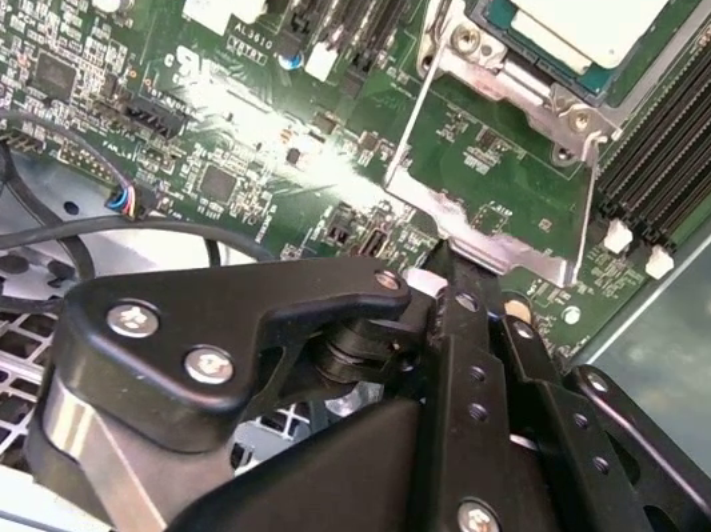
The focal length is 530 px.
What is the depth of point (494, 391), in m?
0.09
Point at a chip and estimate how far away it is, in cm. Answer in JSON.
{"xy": [55, 76], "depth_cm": 17.0}
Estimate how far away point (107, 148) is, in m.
0.18
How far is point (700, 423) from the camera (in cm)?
24.8
